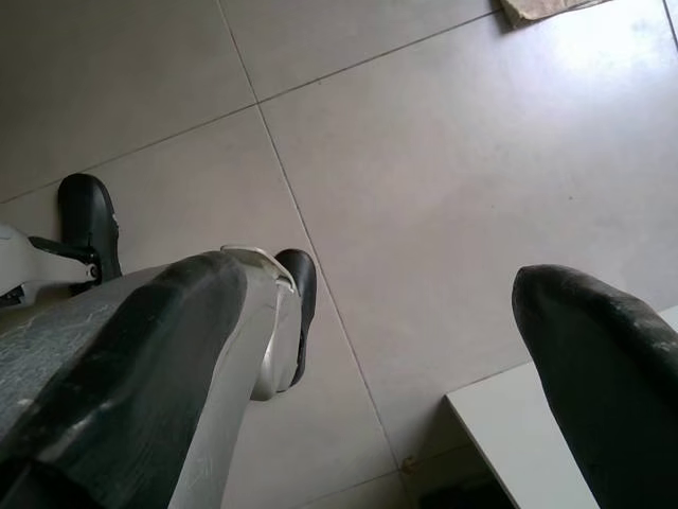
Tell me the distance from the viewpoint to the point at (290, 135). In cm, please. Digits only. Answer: 61.1
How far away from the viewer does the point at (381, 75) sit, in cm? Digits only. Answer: 60.4
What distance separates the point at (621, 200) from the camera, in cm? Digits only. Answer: 63.2
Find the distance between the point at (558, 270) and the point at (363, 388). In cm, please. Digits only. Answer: 60.3
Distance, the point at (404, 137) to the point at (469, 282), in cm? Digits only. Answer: 23.5
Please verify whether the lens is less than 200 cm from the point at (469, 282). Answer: Yes.
